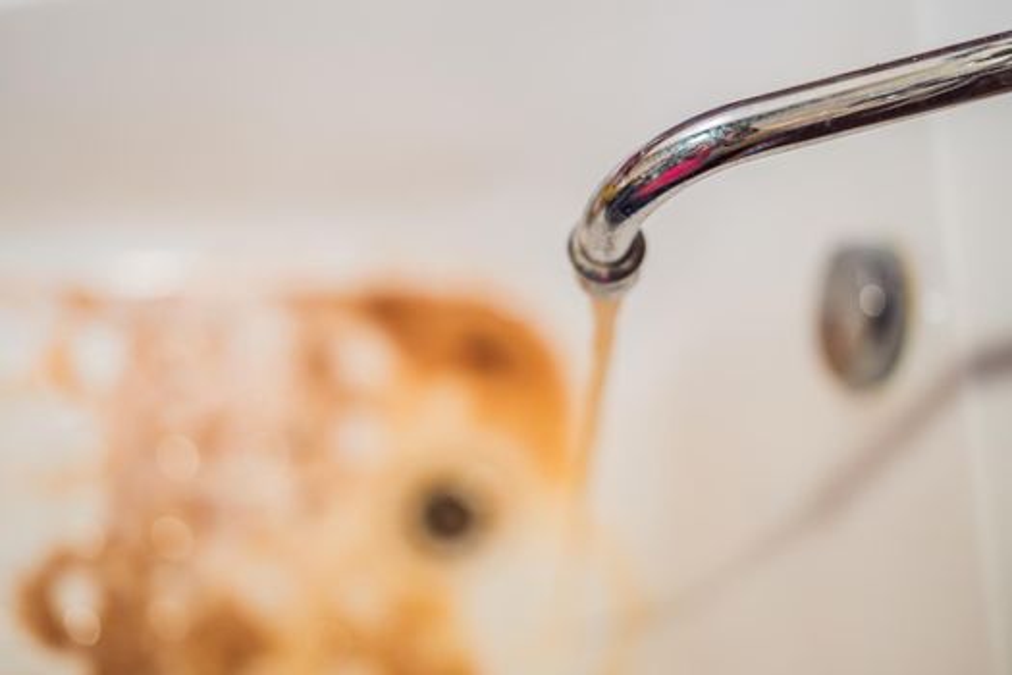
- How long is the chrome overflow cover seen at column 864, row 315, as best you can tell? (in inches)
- Roughly 2.7 in.
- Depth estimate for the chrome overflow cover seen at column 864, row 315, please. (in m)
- 0.702 m, roughly.
